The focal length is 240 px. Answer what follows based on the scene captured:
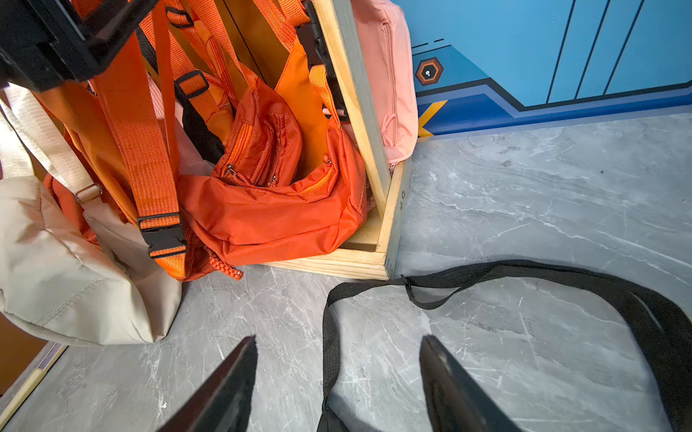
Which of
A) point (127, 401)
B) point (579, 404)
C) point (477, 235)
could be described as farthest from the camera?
point (127, 401)

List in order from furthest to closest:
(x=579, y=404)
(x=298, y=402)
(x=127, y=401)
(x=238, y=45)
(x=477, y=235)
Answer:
(x=238, y=45), (x=127, y=401), (x=477, y=235), (x=298, y=402), (x=579, y=404)

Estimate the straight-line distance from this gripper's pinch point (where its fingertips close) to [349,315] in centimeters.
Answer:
24.4

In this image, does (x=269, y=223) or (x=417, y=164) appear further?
(x=417, y=164)

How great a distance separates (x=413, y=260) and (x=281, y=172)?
23.2 cm

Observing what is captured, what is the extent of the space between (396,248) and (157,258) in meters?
0.318

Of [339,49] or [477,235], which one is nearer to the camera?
[339,49]

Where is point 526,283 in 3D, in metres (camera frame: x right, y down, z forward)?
(0.217, 0.079, 0.280)

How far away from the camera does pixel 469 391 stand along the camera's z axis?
66 mm

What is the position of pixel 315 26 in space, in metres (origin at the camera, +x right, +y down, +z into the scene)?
(-0.021, -0.160, 0.225)

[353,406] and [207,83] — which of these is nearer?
[353,406]

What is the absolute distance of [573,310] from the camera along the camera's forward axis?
0.250 metres

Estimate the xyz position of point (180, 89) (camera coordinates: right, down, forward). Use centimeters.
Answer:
(-18.8, -13.5, 28.8)

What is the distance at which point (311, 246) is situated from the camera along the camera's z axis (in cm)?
33.3

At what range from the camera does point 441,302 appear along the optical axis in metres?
0.291

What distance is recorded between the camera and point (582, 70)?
14.92 inches

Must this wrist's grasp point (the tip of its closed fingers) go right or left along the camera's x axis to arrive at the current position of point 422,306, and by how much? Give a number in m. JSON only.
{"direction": "right", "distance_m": 0.103}

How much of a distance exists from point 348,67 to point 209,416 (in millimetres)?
251

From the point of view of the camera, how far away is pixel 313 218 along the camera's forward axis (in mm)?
350

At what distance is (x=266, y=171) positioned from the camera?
1.230ft

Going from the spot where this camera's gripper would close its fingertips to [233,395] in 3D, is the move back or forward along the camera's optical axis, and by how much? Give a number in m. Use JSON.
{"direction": "back", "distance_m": 0.019}

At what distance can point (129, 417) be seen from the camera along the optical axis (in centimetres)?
34.0

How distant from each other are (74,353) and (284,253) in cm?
48.0

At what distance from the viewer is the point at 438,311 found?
0.959 feet

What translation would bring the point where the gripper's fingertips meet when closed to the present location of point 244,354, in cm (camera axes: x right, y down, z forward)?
(-3.3, -0.5, -1.2)

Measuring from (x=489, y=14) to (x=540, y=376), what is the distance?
0.440 meters

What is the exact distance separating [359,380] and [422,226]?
213 mm
